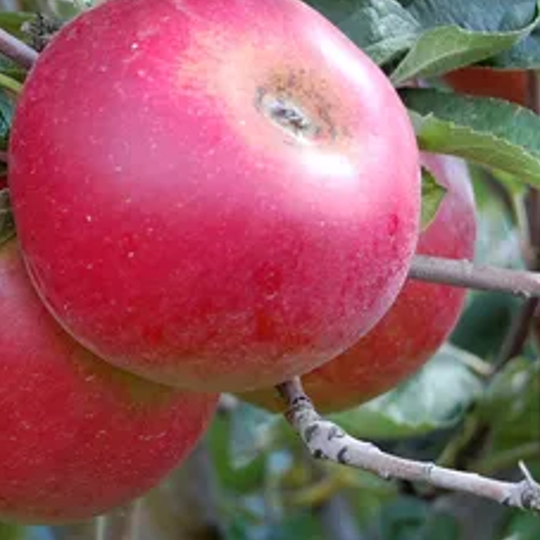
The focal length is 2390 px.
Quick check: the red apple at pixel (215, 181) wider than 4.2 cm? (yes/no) yes
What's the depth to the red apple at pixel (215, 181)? 40.2 cm
